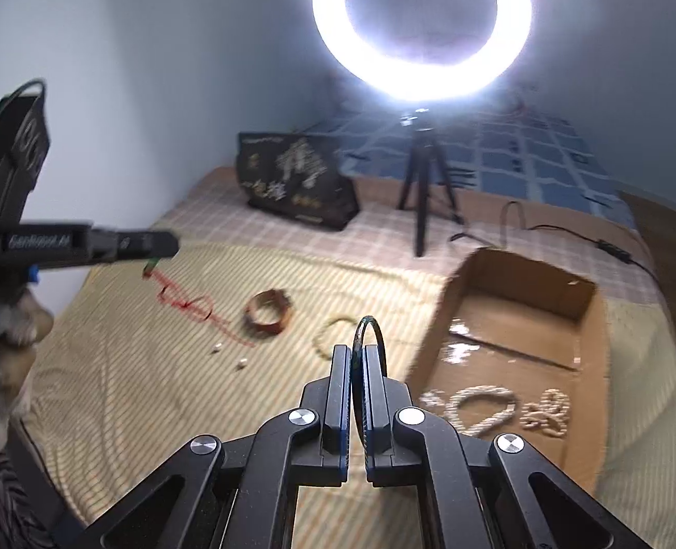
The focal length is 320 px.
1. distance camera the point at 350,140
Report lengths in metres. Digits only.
0.878
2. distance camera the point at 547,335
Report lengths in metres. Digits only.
0.297
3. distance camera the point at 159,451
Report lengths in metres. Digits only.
0.258
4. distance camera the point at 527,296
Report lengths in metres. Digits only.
0.330
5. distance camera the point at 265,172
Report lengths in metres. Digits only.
0.528
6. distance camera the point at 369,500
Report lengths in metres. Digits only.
0.215
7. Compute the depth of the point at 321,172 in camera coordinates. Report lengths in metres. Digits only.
0.466
